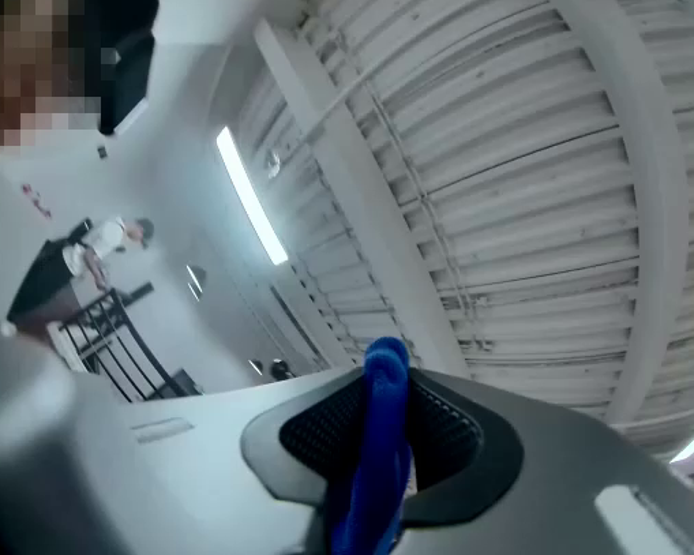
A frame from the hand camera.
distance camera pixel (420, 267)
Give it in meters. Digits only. 1.45
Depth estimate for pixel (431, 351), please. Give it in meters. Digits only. 1.44
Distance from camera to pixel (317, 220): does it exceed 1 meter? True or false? true
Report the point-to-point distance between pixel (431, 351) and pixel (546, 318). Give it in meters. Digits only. 0.89
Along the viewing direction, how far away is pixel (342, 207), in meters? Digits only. 1.29
